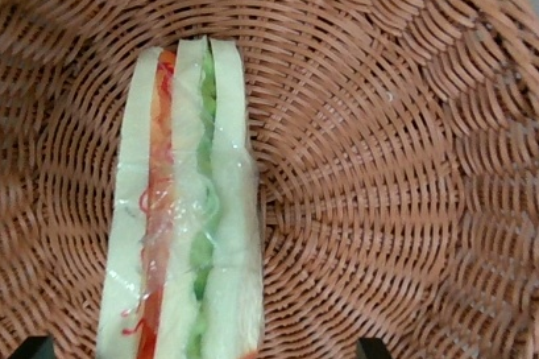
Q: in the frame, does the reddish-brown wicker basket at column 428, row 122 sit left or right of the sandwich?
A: right
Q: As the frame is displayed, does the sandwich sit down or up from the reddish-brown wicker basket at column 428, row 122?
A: down
